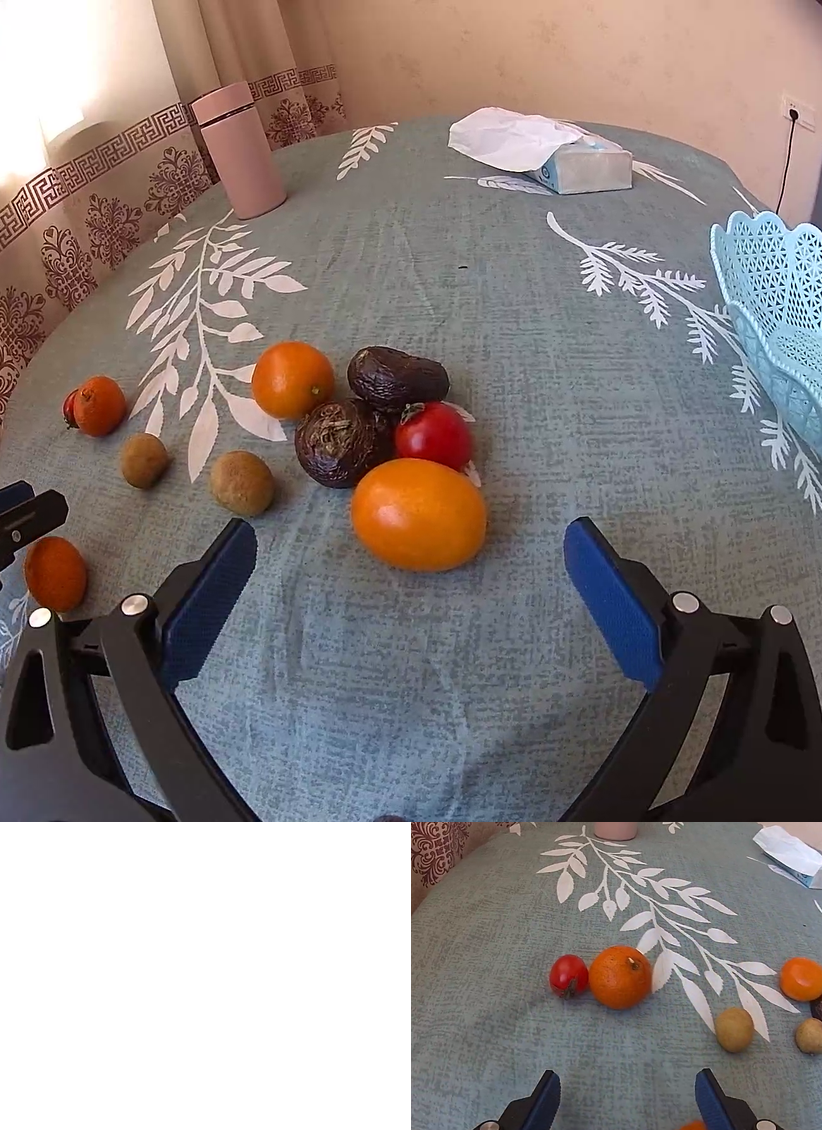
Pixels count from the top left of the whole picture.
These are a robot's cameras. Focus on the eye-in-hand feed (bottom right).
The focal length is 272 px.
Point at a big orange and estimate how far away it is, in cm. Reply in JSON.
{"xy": [620, 977], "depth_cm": 15.3}
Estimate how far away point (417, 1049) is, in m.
0.119
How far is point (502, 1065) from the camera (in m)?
0.132
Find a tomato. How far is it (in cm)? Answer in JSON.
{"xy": [568, 975], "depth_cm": 15.6}
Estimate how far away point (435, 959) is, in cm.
15.8
